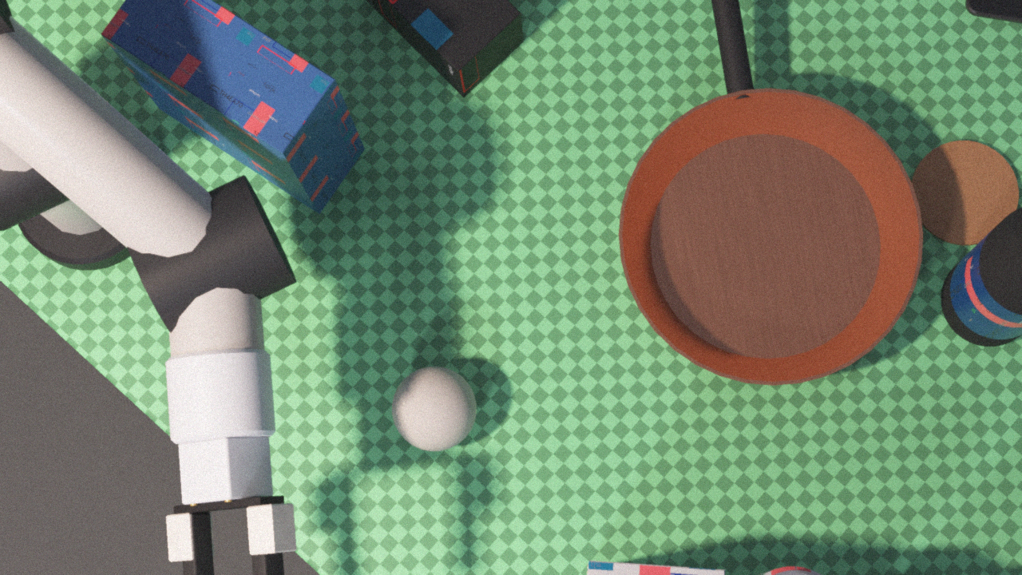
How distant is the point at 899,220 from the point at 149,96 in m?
0.613

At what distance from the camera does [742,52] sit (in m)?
1.552

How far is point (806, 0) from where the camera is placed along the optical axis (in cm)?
160.8

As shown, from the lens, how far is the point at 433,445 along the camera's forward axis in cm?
150.5

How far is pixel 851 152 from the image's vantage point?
1.565m

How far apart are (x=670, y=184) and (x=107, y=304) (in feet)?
1.545

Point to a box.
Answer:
(240,93)

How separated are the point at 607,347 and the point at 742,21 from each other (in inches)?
11.69

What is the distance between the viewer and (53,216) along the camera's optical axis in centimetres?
148.9

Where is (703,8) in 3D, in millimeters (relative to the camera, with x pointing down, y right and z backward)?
(-232, 160, -1610)

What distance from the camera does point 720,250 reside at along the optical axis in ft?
5.147

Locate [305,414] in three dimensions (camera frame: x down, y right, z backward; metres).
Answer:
(0.102, -0.166, -1.560)

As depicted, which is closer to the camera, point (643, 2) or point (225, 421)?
point (225, 421)

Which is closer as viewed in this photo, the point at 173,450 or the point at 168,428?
the point at 168,428

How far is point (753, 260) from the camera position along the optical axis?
156.7cm

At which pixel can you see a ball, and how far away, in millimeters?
(433, 408), 1491 millimeters

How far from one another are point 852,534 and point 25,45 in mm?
736

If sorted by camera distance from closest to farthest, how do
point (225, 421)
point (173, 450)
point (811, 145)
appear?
point (225, 421) → point (811, 145) → point (173, 450)

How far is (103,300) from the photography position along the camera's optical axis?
5.190ft
